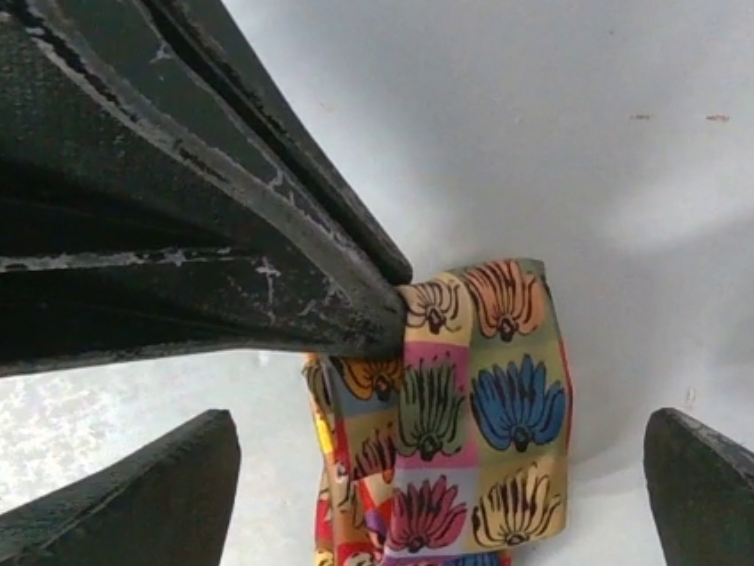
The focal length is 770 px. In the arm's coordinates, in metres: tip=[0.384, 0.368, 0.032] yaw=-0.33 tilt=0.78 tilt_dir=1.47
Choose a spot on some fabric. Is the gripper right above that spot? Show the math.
Fabric: pixel (441, 419)
Going straight down, the gripper lands at: (436, 422)
Gap right in the picture ≈ 0.003 m
Gap up in the picture ≈ 0.003 m
Picture right, in the arm's axes = (cos(yaw), sin(yaw)) = (cos(-0.33), sin(-0.33)) = (0.946, -0.324)
Picture up, in the arm's axes = (-sin(yaw), cos(yaw)) = (0.324, 0.946)
Move = gap right × picture right + gap up × picture up = 0.003 × (0.946, -0.324) + 0.003 × (0.324, 0.946) = (0.004, 0.002) m
New position = tip + move = (0.384, 0.368) + (0.004, 0.002) = (0.388, 0.370) m
Length of the move = √(0.004² + 0.002²) = 0.004 m
Lined up (within 0.02 m)? 0.004 < 0.02, so yes
